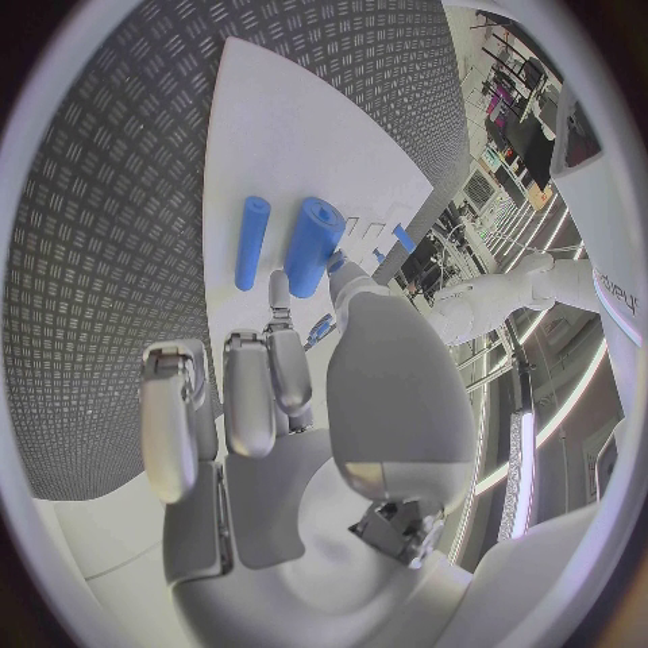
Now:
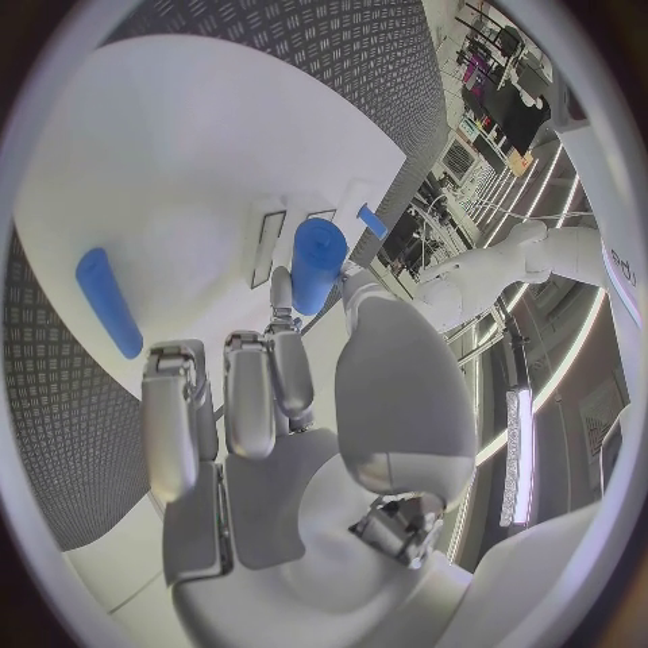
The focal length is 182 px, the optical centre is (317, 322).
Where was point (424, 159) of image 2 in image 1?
[446, 188]
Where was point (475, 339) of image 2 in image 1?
[486, 367]
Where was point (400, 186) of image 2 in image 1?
[424, 212]
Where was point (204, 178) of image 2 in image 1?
[321, 181]
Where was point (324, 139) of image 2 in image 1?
[384, 172]
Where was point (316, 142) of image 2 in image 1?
[380, 173]
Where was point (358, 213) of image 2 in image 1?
[393, 230]
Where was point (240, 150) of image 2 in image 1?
[343, 170]
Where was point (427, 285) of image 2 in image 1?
[441, 302]
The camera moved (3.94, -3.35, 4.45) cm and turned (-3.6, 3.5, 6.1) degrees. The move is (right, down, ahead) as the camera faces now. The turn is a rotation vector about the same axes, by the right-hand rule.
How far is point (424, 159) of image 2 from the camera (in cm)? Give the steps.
Same point in image 1: (446, 188)
Lens distortion: too large to triangulate
Estimated depth ≈ 33.1 cm
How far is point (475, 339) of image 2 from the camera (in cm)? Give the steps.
Same point in image 1: (486, 367)
Lens distortion: too large to triangulate
Estimated depth ≈ 187.0 cm
